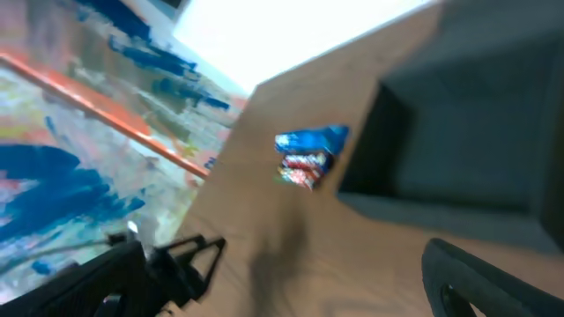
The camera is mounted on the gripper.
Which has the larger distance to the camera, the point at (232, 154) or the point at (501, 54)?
The point at (232, 154).
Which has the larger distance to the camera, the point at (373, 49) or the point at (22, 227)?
The point at (22, 227).
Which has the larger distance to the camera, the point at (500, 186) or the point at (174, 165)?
The point at (174, 165).
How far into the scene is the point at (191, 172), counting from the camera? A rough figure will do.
124 cm.
